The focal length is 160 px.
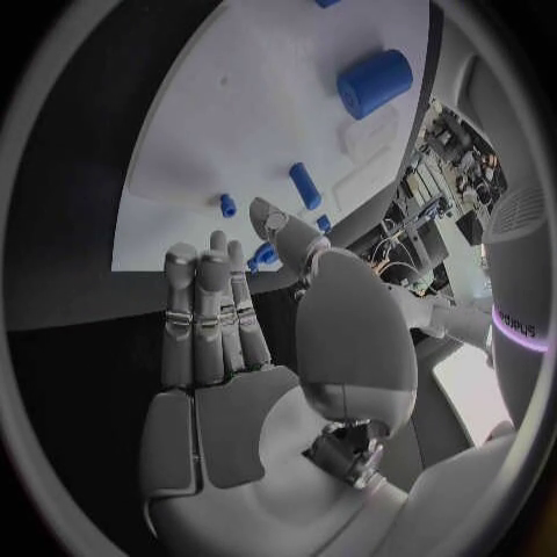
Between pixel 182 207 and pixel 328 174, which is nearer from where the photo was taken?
pixel 182 207

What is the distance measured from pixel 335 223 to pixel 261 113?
1.036 ft

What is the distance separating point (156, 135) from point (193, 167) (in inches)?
1.37

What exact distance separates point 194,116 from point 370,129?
0.192 metres

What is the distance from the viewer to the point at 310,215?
0.839 ft

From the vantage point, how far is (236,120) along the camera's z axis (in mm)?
84

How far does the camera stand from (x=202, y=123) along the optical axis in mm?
74

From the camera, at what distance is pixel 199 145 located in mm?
84

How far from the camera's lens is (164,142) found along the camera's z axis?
0.068 metres

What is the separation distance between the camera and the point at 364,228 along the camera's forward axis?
0.568 m

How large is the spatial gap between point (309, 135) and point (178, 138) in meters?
0.114

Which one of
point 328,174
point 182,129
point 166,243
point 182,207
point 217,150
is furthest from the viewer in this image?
point 328,174

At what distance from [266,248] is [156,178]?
20.3cm

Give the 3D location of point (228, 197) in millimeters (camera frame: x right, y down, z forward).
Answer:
(-41, -57, 130)

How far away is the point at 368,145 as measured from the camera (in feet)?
0.520

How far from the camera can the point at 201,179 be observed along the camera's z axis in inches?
4.18

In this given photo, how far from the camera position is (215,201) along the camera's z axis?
13.3cm

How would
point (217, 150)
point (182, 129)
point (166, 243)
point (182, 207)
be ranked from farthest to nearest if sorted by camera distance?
point (166, 243) > point (182, 207) > point (217, 150) > point (182, 129)

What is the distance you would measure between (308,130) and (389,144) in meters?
0.163

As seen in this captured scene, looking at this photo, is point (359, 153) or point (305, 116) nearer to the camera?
point (305, 116)

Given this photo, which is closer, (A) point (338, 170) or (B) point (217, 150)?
(B) point (217, 150)

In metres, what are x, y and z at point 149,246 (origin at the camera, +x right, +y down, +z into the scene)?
(-0.139, -0.027, 0.139)

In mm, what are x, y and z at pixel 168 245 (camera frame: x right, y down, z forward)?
(-123, -30, 157)
